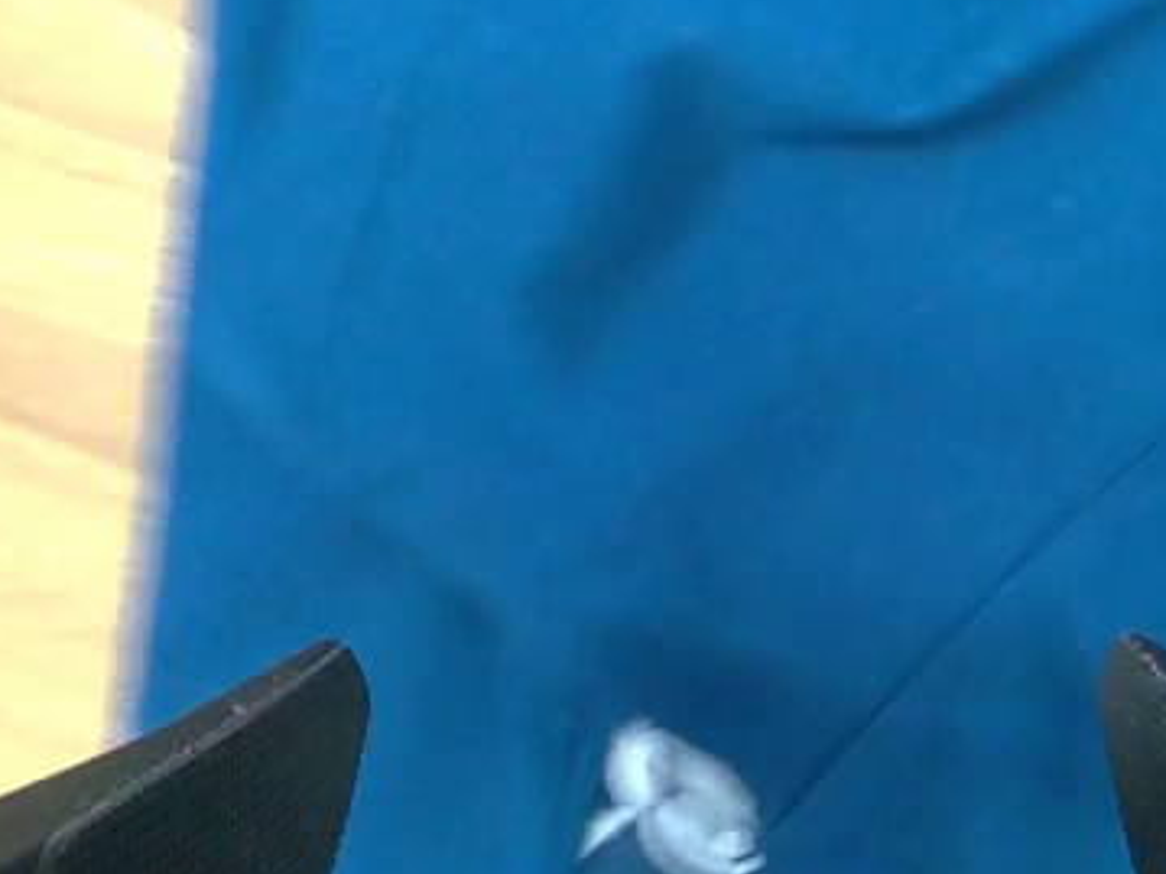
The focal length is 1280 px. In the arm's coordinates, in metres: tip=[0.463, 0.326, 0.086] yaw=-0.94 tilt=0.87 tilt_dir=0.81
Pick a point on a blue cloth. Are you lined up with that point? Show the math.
Blue cloth: pixel (865, 216)
Going straight down, the gripper lands at: (818, 612)
Gap right in the picture: about 0.009 m
Gap up in the picture: about 0.064 m
Picture right, in the arm's axes = (cos(yaw), sin(yaw)) = (cos(-0.94), sin(-0.94)) = (0.590, -0.808)
Picture up, in the arm's axes = (-sin(yaw), cos(yaw)) = (0.808, 0.590)
Move = gap right * picture right + gap up * picture up = 0.009 * (0.590, -0.808) + 0.064 * (0.808, 0.590) = (0.057, 0.030) m
New position = tip + move = (0.463, 0.326) + (0.057, 0.030) = (0.520, 0.356) m
Distance to move = sqrt(0.057^2 + 0.030^2) = 0.064 m
Lined up (within 0.02 m)? 0.064 >= 0.02, so no
